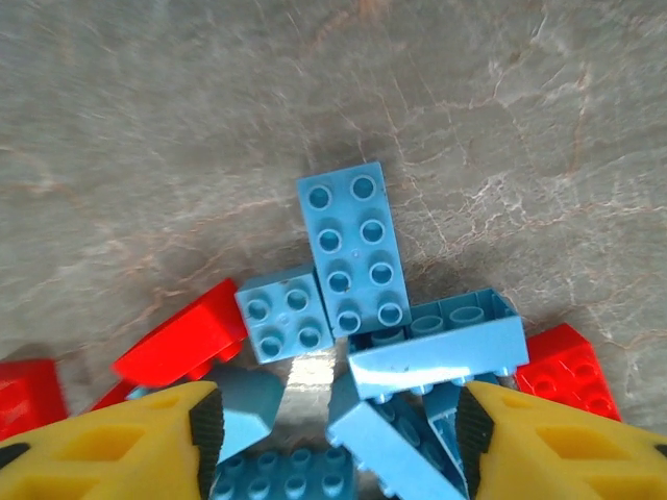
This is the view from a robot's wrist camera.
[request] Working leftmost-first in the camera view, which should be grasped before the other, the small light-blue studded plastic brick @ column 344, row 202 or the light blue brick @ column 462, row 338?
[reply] the small light-blue studded plastic brick
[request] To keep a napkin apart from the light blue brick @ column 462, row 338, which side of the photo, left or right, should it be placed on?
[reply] left
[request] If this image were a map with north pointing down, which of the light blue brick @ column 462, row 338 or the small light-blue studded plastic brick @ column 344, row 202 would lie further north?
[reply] the light blue brick
